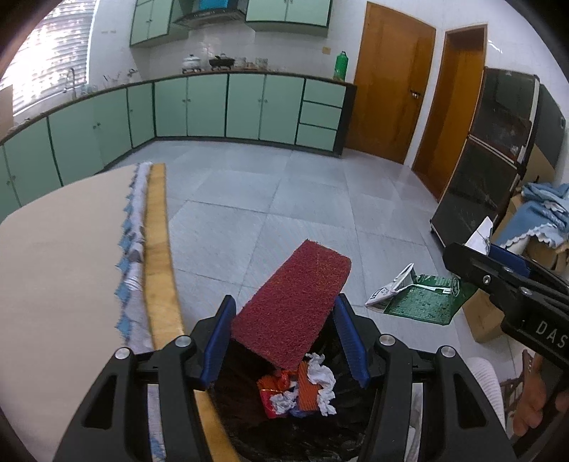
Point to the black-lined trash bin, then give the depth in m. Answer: (249, 419), 0.32 metres
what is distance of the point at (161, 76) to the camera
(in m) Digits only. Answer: 1.88
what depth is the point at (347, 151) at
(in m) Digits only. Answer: 2.24
